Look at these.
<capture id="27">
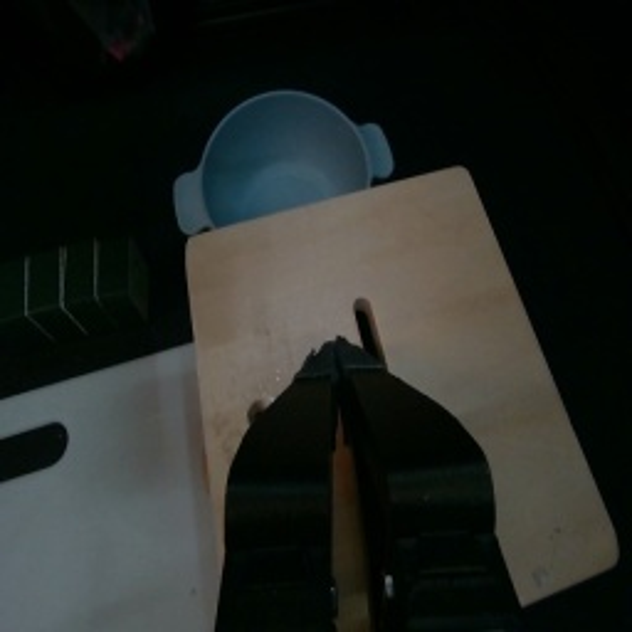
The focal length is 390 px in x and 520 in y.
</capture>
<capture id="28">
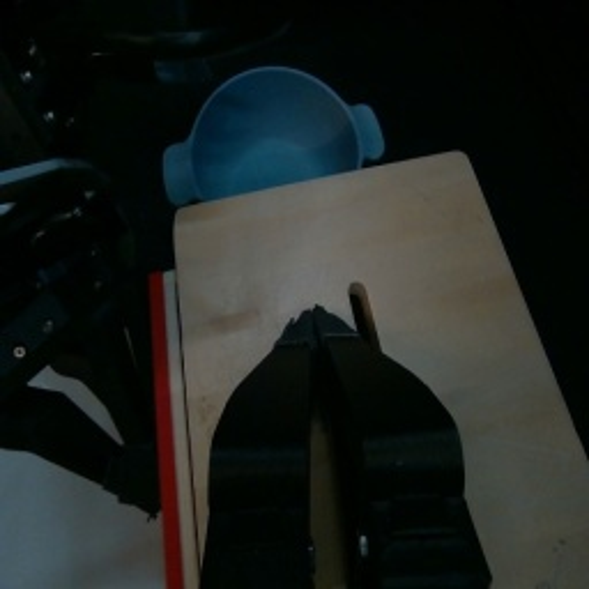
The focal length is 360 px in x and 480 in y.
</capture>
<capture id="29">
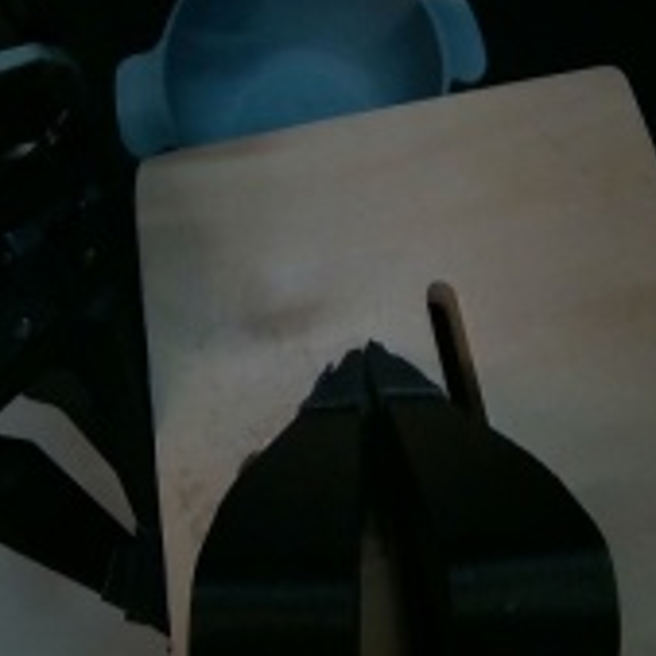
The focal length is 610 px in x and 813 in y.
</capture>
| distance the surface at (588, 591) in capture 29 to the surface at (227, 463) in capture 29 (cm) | 8.0 |
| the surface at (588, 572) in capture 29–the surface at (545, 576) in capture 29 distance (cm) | 0.5 |
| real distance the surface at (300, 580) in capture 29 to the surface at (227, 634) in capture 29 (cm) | 1.0 |
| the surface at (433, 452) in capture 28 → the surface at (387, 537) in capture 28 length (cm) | 1.5 |
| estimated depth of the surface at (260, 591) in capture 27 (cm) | 6.7 |
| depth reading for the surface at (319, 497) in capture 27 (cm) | 7.1 |
